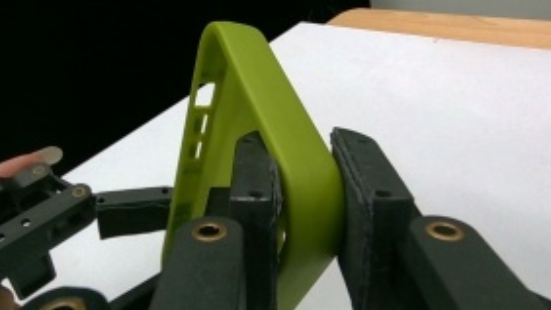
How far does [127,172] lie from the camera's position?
39.0 centimetres

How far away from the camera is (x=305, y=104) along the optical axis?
401 mm

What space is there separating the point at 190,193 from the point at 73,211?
0.162 ft

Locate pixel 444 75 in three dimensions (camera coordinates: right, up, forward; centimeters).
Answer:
(15.0, 7.1, 37.6)

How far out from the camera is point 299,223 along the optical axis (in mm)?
84

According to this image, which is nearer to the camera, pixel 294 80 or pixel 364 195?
pixel 364 195

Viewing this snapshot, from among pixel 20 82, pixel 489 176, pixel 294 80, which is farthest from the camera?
pixel 20 82

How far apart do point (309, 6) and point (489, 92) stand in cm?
128.9

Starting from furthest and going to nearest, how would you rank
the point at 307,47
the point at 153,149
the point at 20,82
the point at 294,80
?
the point at 20,82 > the point at 307,47 > the point at 294,80 > the point at 153,149

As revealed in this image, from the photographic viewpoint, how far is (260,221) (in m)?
0.07

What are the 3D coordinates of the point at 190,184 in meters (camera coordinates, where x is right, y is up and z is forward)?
(-0.038, -0.013, 0.190)

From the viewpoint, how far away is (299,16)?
5.077 ft

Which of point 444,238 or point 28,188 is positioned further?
point 28,188

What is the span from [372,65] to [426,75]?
0.06m

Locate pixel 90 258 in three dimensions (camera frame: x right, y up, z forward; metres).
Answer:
(-0.136, -0.076, 0.312)

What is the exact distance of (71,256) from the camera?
318 millimetres

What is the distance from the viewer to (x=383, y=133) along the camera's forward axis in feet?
1.10

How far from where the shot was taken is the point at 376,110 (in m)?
0.36

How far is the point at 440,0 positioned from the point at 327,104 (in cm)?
136.3

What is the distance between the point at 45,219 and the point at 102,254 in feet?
0.50

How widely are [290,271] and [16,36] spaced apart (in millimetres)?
1049

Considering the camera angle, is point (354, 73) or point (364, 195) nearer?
point (364, 195)

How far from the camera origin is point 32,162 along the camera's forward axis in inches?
7.41
